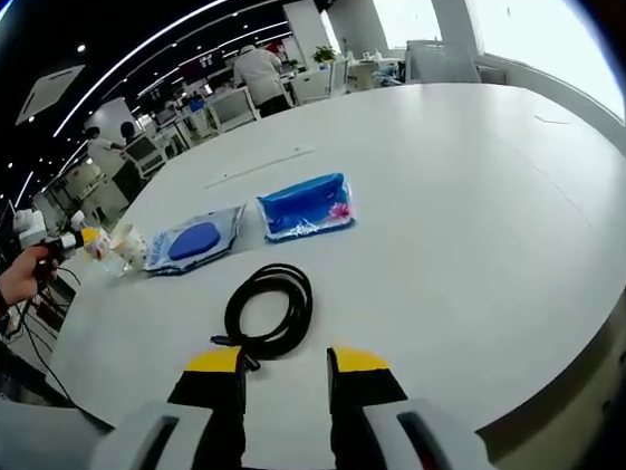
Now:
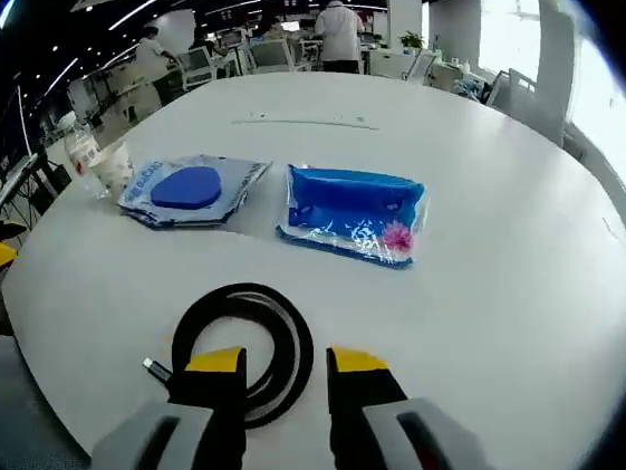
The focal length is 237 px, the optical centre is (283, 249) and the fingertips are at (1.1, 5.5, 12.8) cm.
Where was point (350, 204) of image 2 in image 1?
[304, 205]
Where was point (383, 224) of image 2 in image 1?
[328, 208]
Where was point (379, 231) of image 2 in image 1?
[327, 212]
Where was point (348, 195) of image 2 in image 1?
[301, 200]
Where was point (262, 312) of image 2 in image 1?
[277, 282]
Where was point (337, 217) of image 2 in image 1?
[299, 216]
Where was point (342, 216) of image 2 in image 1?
[302, 214]
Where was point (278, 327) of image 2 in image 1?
[290, 288]
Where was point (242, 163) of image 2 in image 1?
[227, 211]
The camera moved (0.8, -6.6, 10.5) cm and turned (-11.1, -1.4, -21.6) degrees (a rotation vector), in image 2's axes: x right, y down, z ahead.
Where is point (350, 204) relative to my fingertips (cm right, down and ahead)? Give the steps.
Same point in image 1: (304, 205)
Lens distortion: small
With the camera's turn undone = (304, 205) rotated by (11.1, 1.4, 21.6) degrees = (335, 169)
Shift in y = 169 - 204 = -35 px
Pixels from centre = 169 - 249 = -80 px
Depth = (focal length · move down - pixels from centre · move ahead) / shift = (237 · (-6.6) - (-80) · 10.5) / (-35) = (-1564.2 - (-840)) / (-35) = -724.2 / (-35) = 20.7 cm
Right of the camera ≈ 6.1 cm
Down from the camera ≈ -4.0 cm
Offset = (right, down, depth) - fingertips = (6.1, -4.0, 20.7) - (1.1, 5.5, 12.8) = (5.0, -9.5, 7.9) cm
Between the fingers? no
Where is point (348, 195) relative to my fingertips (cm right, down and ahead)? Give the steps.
Same point in image 1: (301, 200)
Lens distortion: small
With the camera's turn undone = (301, 200) rotated by (11.1, 1.4, 21.6) degrees = (335, 163)
Shift in y = 163 - 195 = -32 px
Pixels from centre = 163 - 249 = -86 px
Depth = (focal length · move down - pixels from centre · move ahead) / shift = (237 · (-6.6) - (-86) · 10.5) / (-32) = (-1564.2 - (-903)) / (-32) = -661.2 / (-32) = 20.7 cm
Right of the camera ≈ 6.0 cm
Down from the camera ≈ -4.8 cm
Offset = (right, down, depth) - fingertips = (6.0, -4.8, 20.7) - (1.1, 5.5, 12.8) = (4.9, -10.3, 7.9) cm
Between the fingers? no
